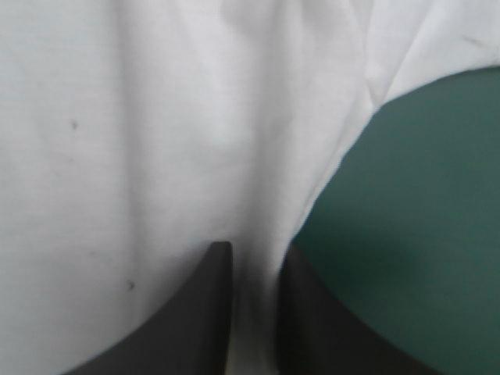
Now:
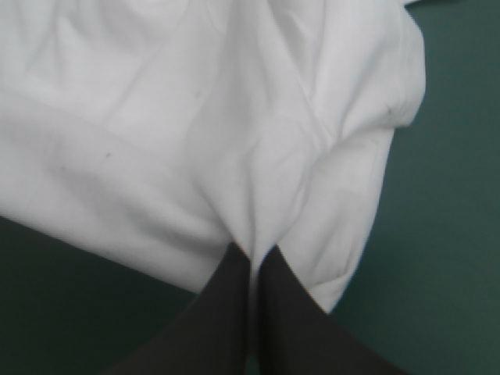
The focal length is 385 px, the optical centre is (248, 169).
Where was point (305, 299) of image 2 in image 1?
on the gripper
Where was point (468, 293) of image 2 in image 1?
out of view
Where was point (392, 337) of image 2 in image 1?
out of view
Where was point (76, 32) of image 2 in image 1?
out of view
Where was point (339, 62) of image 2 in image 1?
out of view
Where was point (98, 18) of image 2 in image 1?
out of view
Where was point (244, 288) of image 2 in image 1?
on the gripper
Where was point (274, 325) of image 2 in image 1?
on the gripper
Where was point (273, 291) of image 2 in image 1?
on the gripper
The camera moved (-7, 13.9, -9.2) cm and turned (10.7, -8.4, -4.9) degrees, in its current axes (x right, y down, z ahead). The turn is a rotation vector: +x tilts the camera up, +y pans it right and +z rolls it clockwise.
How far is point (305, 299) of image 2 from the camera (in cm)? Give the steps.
In image 1: it moves with the camera, so can't triangulate
Estimated depth ≈ 8.6 cm
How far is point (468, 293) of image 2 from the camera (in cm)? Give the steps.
In image 1: out of view, so can't triangulate
Estimated depth ≈ 18.8 cm
